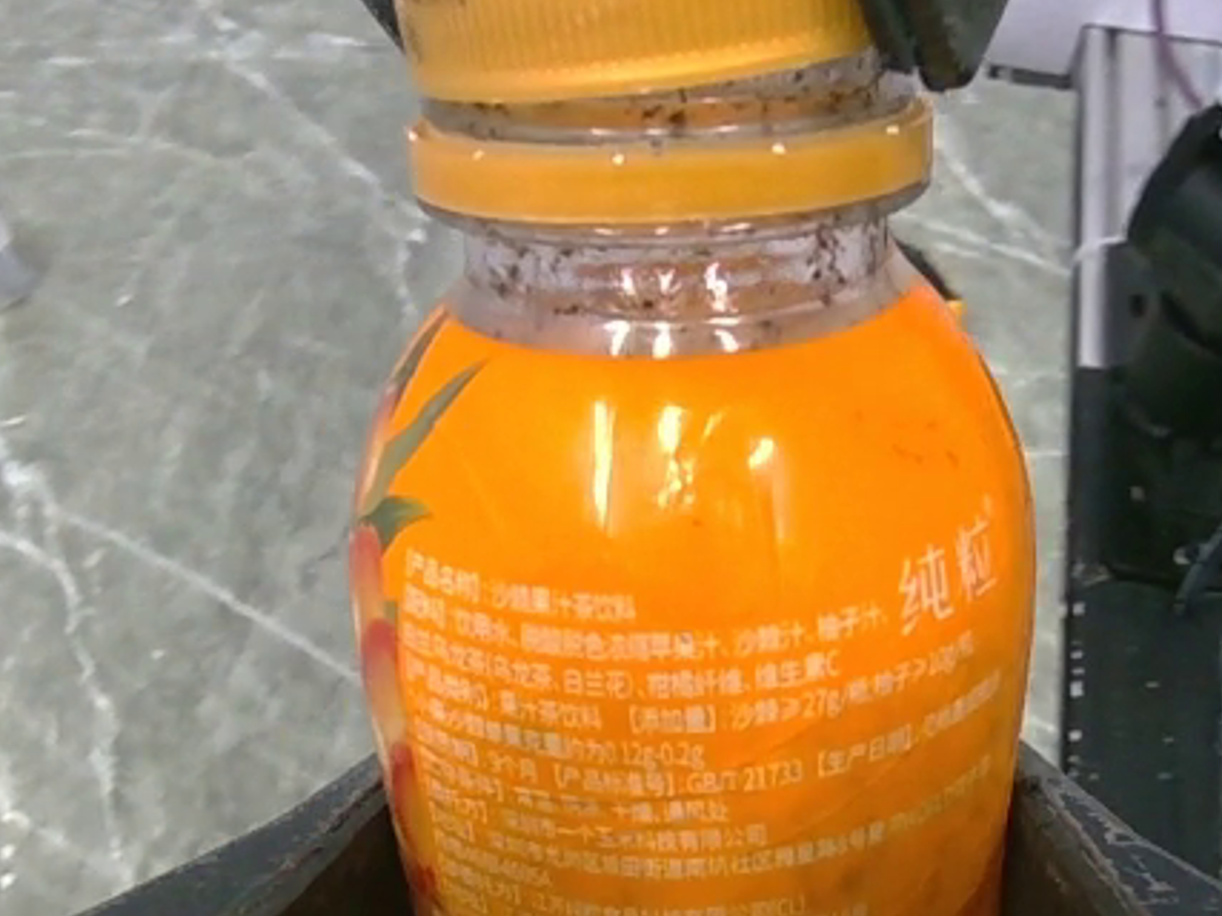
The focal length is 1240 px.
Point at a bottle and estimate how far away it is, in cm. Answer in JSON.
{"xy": [696, 556], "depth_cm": 8.8}
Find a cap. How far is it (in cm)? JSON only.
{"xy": [553, 7], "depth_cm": 7.7}
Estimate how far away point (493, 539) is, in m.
0.090
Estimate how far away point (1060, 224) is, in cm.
64.0
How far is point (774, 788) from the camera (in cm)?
9.5
